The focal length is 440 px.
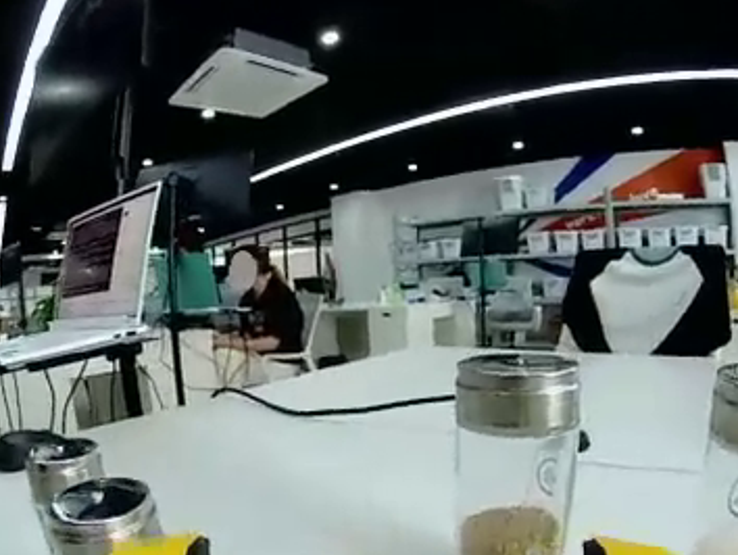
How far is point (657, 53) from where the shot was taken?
2.829 metres

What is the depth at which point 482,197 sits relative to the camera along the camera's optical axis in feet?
17.869

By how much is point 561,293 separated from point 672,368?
4405mm

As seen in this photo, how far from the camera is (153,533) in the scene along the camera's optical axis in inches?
4.82

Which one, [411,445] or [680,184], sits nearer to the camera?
[411,445]

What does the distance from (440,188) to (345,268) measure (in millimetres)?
1629

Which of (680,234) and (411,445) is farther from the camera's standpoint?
(680,234)

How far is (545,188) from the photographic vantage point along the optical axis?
511.2 centimetres

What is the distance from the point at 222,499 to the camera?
0.300m

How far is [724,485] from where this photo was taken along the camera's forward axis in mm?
104

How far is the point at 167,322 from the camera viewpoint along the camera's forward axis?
76.26 inches

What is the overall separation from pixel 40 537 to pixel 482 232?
3808 mm

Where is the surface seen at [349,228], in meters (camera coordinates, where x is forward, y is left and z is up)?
(5.771, 0.262, 0.647)

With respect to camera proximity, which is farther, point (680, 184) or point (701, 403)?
point (680, 184)

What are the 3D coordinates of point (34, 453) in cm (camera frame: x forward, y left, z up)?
(16.3, 17.4, -8.0)

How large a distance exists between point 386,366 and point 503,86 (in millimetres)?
3896

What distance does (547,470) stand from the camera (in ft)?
0.487

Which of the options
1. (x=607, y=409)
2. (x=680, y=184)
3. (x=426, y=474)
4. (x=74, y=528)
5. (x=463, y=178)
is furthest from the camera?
(x=463, y=178)

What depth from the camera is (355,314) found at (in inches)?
154.66

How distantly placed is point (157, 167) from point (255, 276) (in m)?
0.815

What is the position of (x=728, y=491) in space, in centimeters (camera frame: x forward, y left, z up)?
(10.1, -12.6, -6.9)

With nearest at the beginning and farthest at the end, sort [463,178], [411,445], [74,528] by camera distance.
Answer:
[74,528]
[411,445]
[463,178]

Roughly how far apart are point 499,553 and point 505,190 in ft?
17.555
